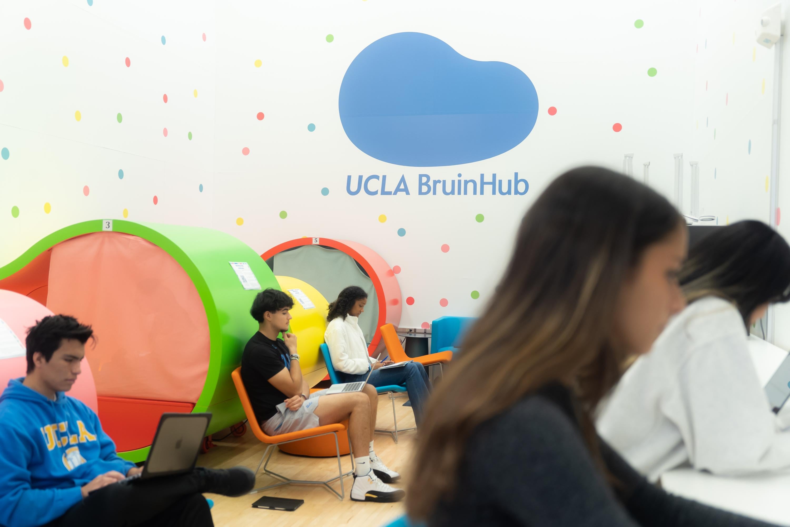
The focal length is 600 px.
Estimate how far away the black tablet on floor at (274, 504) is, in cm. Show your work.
Endpoints: (253, 502), (300, 506)
Actual size ≈ 26.8 cm
Apparent size = √((300 - 253)² + (506 - 502)²) = 47 px
Distance = focal length · actual size / apparent size = 600 · 26.8 / 47 = 342.1 cm
